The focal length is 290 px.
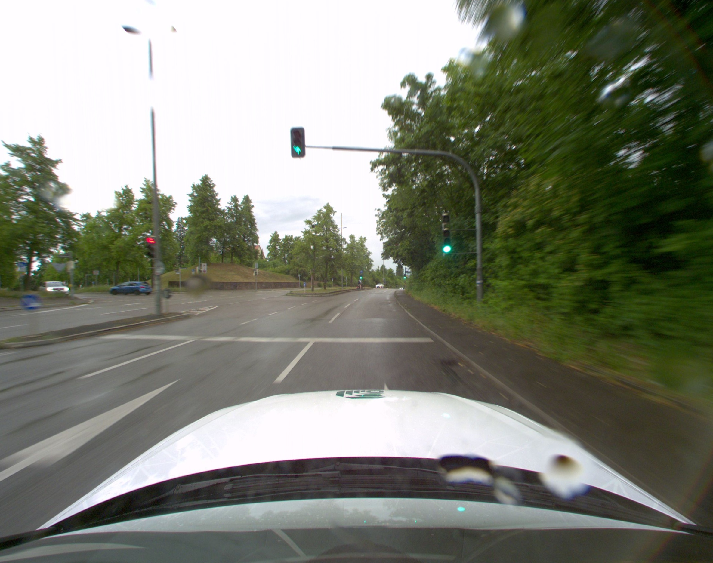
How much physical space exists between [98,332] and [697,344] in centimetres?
1233

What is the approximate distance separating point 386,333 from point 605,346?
5.08m

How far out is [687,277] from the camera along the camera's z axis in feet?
13.5

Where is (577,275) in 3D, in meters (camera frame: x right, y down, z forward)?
(4.20, -0.12, 5.56)

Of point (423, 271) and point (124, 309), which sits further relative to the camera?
point (423, 271)

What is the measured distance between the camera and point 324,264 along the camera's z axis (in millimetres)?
37509

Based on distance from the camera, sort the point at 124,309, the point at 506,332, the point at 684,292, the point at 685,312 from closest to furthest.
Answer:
the point at 685,312
the point at 684,292
the point at 506,332
the point at 124,309

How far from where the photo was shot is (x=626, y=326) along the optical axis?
195 inches

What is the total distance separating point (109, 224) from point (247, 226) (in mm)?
22888

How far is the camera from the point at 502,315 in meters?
7.57

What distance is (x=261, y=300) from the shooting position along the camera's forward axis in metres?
22.5

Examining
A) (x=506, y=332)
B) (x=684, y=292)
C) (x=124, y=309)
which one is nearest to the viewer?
(x=684, y=292)

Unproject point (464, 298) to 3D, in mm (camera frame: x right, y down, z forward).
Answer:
(4817, 739, 13024)

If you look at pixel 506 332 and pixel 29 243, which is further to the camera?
pixel 29 243

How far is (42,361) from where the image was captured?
5.49m

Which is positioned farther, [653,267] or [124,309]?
[124,309]

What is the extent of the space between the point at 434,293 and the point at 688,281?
13519mm

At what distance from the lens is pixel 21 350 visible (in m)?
6.42

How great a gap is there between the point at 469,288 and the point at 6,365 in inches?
530

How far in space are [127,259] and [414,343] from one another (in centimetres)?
4500

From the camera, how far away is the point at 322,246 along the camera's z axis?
3326cm

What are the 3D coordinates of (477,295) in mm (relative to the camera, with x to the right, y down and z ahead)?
(4624, 511, 11156)

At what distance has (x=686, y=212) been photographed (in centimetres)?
461
